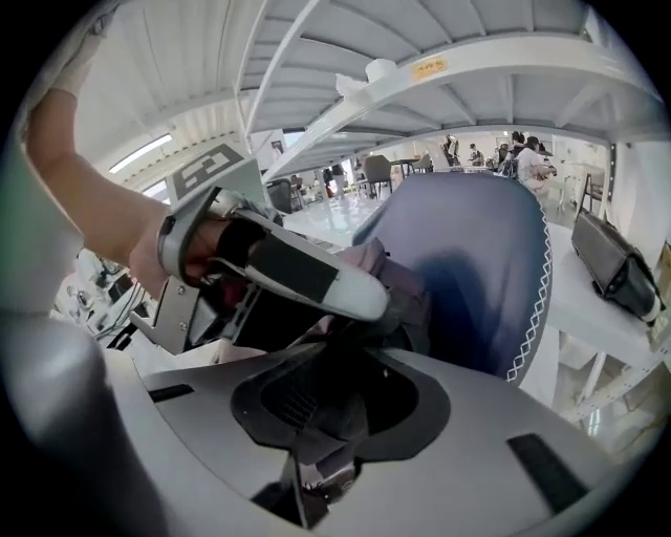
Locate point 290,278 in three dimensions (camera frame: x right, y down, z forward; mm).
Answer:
(-26, 6, 77)

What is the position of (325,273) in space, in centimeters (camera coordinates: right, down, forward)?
(-0.9, 0.3, 8.1)

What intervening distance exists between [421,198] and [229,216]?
274 millimetres

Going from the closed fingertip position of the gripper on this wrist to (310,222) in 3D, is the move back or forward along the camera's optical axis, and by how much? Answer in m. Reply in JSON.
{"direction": "forward", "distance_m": 0.823}

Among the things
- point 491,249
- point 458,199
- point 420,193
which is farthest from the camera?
point 420,193

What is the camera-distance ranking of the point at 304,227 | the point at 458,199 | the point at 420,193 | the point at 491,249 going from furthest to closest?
the point at 304,227
the point at 420,193
the point at 458,199
the point at 491,249

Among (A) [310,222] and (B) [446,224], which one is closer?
(B) [446,224]

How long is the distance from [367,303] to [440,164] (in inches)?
73.26

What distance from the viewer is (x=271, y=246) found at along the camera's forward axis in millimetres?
76

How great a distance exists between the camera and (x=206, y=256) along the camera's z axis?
80mm

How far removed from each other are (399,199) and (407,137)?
0.71 meters

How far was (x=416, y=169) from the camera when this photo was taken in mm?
2631

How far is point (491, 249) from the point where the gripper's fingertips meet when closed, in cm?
18.6

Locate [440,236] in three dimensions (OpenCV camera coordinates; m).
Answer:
(0.141, -0.044, 0.207)

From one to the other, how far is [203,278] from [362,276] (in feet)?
0.33

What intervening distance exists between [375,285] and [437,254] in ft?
0.57

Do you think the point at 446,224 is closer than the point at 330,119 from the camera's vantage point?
Yes

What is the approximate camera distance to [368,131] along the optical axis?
1.782 feet

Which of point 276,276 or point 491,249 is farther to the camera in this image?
point 491,249

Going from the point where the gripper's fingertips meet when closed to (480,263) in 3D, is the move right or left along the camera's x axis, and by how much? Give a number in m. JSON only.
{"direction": "right", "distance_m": 0.164}

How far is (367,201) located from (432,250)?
1.00m

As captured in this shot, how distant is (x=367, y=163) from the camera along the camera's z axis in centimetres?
220.2

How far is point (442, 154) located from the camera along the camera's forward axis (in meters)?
1.33

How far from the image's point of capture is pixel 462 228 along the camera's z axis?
173 mm

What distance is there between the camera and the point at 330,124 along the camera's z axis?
35.3cm

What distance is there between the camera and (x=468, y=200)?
0.540 ft

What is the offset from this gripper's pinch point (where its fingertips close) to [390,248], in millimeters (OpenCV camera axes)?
(104, -92, 210)
